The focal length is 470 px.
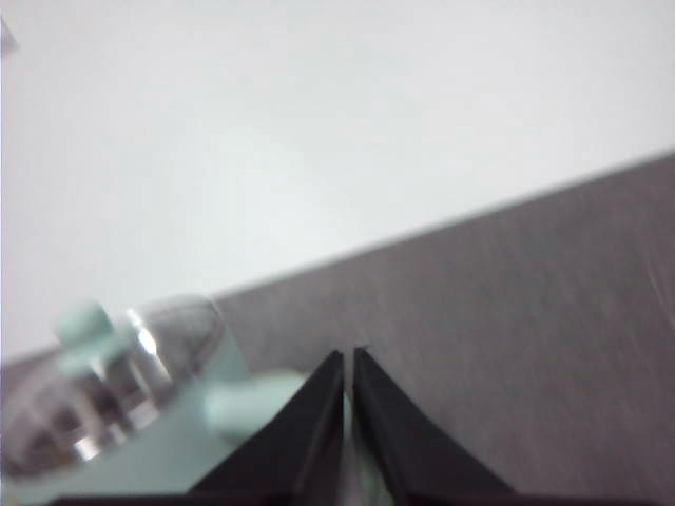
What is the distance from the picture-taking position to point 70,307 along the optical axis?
907mm

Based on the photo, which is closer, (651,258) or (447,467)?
(447,467)

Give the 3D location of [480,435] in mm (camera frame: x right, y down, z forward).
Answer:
(97, 133, 344)

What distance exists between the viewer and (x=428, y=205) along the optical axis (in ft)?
2.44

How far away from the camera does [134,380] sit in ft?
1.07

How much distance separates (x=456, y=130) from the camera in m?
0.69

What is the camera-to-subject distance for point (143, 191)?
2.608ft

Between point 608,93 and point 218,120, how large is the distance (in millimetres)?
558

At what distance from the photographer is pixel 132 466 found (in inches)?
10.17

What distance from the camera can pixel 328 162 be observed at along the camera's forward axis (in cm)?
73.7

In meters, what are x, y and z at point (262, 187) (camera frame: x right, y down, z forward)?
(-0.135, -0.104, 0.766)

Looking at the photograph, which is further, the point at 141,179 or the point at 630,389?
the point at 141,179

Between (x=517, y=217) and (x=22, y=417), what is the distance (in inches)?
23.62

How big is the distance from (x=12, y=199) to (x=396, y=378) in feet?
2.52

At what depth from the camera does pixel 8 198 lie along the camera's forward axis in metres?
0.83

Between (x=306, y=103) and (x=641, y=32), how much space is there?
45.6 cm

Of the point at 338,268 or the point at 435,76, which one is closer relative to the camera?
the point at 435,76
